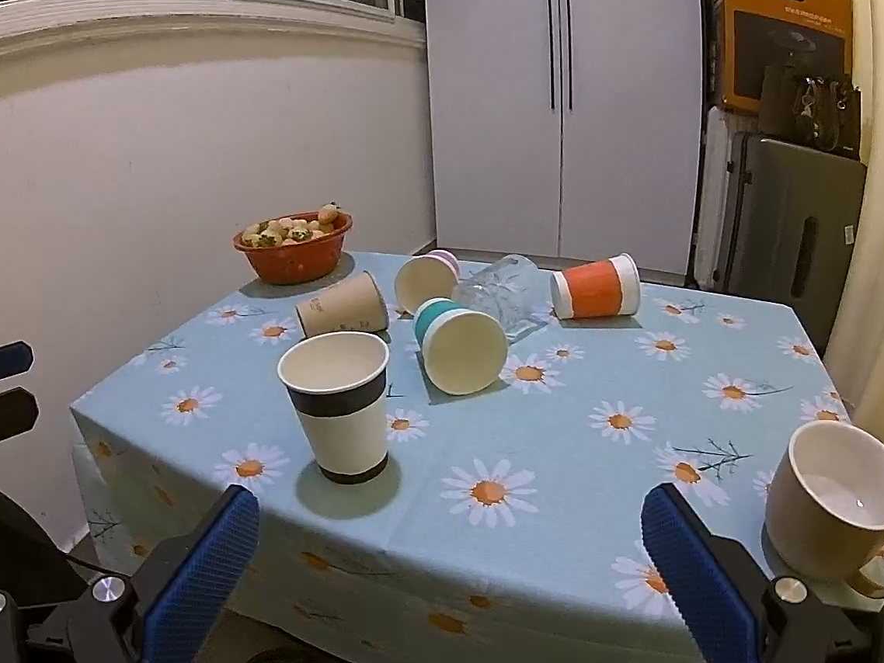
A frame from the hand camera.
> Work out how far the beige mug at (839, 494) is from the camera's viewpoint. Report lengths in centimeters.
24.8 cm
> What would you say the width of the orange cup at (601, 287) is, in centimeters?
6.1 cm
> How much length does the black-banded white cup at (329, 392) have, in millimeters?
106 mm
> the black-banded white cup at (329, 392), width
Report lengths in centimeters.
5.9 cm
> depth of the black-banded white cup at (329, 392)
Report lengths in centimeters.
28.1 cm
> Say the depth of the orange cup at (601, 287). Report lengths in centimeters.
50.2 cm
